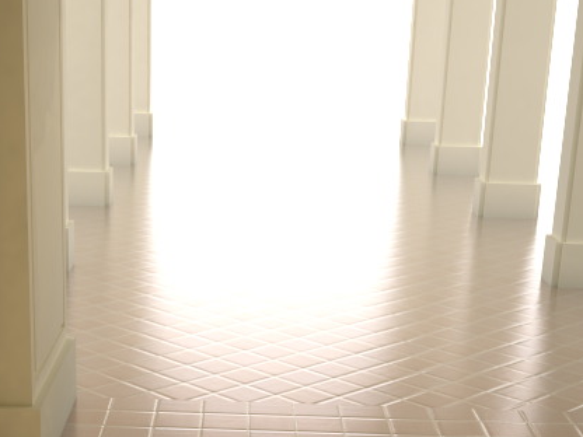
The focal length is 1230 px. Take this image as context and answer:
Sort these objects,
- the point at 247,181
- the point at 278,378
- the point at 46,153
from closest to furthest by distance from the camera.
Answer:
the point at 46,153, the point at 278,378, the point at 247,181

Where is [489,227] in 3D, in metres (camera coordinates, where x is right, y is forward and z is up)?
(2.35, 14.93, -0.13)

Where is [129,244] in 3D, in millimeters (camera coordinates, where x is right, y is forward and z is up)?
(-1726, 13126, -278)

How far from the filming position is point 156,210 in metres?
15.2

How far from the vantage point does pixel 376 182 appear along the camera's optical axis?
59.9 ft

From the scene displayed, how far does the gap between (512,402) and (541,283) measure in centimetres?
386

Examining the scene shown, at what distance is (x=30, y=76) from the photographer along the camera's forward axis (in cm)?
640

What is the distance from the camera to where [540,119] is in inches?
610

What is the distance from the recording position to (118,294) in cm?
1088

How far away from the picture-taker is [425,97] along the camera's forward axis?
23088 millimetres

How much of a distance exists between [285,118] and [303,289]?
1620 centimetres

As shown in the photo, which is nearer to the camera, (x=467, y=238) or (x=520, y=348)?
(x=520, y=348)

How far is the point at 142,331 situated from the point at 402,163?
11378 millimetres

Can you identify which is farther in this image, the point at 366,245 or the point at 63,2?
the point at 366,245

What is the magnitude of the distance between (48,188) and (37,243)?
1.62 feet

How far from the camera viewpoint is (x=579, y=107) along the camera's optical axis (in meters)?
11.7

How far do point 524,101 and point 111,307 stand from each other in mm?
6978

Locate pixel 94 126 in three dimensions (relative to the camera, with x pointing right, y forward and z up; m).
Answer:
(-2.42, 15.29, 1.11)

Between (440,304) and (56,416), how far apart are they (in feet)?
15.6

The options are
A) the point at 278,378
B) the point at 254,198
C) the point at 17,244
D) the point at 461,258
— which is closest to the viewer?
the point at 17,244

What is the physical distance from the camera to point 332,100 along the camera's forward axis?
32.5 m

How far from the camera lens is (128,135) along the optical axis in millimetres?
19154

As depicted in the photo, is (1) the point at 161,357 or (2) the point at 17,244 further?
(1) the point at 161,357
